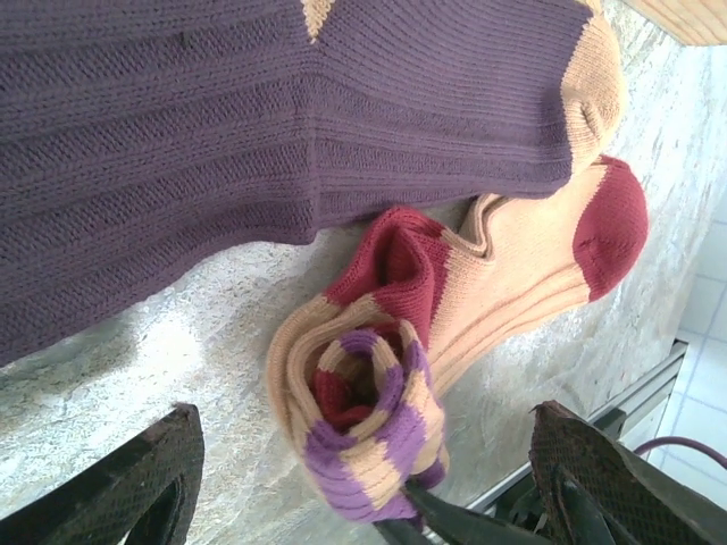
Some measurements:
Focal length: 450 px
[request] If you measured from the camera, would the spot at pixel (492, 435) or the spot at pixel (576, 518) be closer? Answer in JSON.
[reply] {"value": "spot at pixel (576, 518)"}
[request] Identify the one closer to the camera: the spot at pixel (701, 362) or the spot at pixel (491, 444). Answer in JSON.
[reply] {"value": "spot at pixel (491, 444)"}
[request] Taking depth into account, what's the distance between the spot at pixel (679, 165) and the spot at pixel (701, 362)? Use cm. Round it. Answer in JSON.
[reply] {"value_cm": 34}
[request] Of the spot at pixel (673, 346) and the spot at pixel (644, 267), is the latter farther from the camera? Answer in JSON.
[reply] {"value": false}
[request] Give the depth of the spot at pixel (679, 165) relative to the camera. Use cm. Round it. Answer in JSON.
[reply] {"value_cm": 33}
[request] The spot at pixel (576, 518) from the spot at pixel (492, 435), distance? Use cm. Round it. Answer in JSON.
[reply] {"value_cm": 19}
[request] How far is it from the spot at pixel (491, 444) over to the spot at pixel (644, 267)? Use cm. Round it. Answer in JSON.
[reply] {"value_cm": 20}
